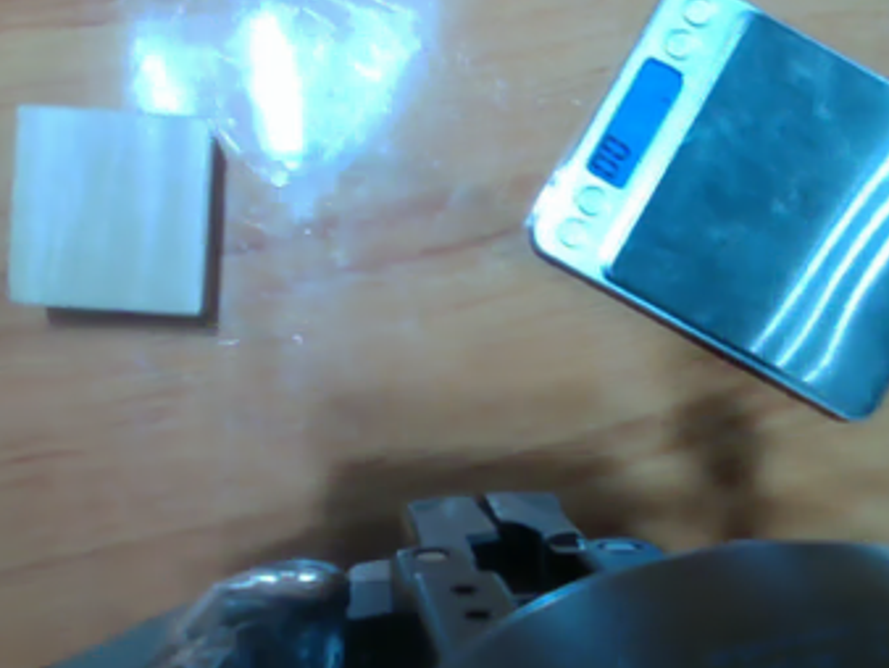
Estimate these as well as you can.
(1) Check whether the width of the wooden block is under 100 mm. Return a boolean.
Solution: true
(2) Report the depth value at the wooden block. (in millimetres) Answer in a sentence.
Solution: In camera coordinates, the wooden block has a depth of 361 mm.
